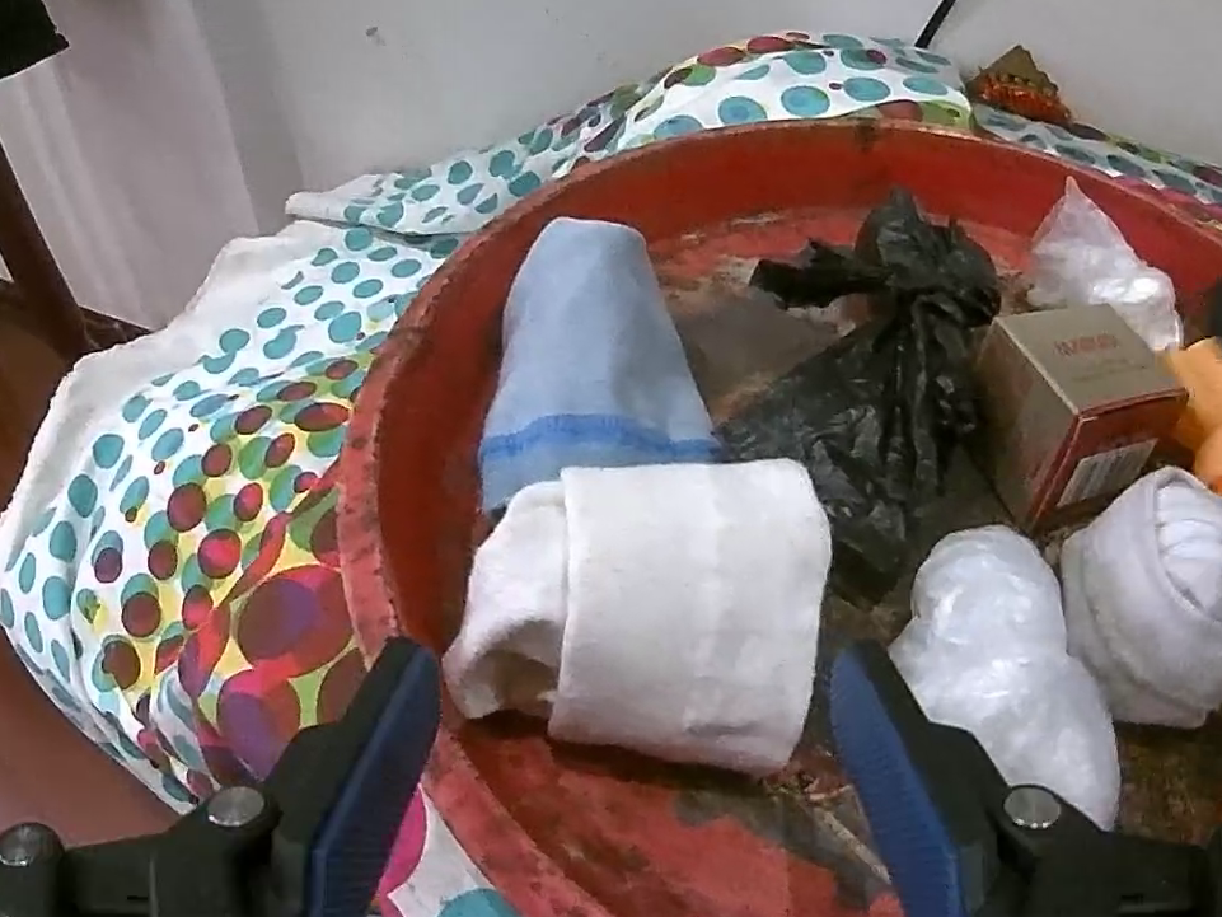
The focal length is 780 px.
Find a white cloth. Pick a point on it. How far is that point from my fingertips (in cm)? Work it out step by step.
Where the fingertips would meet: at (631, 642), depth ≈ 13.1 cm
White cloth: at (649, 609), depth ≈ 13.2 cm
Ahead = object depth - fingertip depth = 13.2 - 13.1 = 0.1 cm
Right of the fingertips ≈ 0.3 cm
Down from the fingertips ≈ -0.5 cm
Straight-line distance = sqrt(ahead^2 + right^2 + down^2) = sqrt(0.1^2 + 0.3^2 + (-0.5)^2) = 0.6 cm
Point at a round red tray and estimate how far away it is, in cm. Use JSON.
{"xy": [734, 908], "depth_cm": 13.2}
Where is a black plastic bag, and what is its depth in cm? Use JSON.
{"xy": [883, 408], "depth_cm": 19.3}
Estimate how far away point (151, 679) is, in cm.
30.3
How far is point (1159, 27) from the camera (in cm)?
33.6
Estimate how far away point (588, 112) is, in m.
0.519
